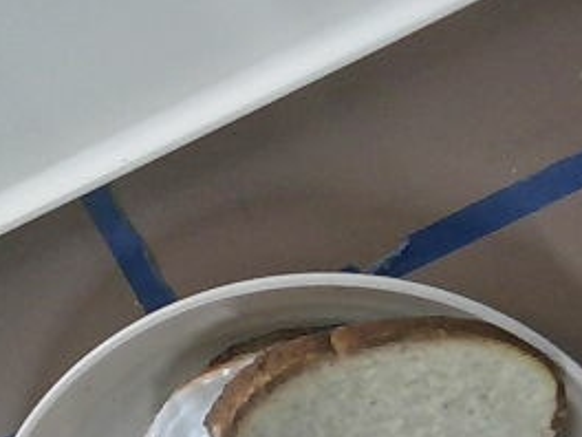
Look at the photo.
Euclidean the surface at (567,263)–the surface at (393,182) = 54 millimeters
the surface at (567,263) range from camera = 289 millimeters
camera range to the surface at (133,199) = 285 millimeters
the surface at (122,23) depth (from camera) = 270 millimeters
the surface at (455,288) depth = 291 millimeters
